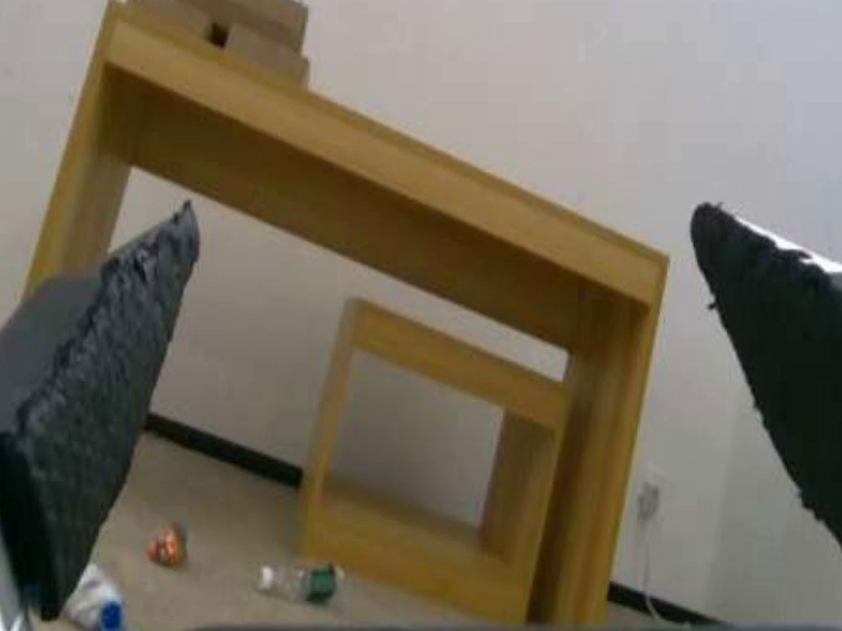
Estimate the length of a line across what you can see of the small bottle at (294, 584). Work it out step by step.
True size ≈ 15.9 cm
Edge pixels: (257, 585), (339, 583)
Apparent size = sqrt((339 - 257)^2 + (585 - 583)^2) = 82 px
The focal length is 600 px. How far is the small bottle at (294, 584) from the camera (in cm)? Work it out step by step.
Depth = focal length * true size / apparent size = 600 * 15.9 / 82 = 116.3 cm
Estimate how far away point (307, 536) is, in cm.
137.5
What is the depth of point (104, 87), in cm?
122.7
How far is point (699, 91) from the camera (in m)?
2.133
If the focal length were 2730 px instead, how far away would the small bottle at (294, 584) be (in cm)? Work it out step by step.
Depth = focal length * true size / apparent size = 2730 * 15.9 / 82 = 529.4 cm
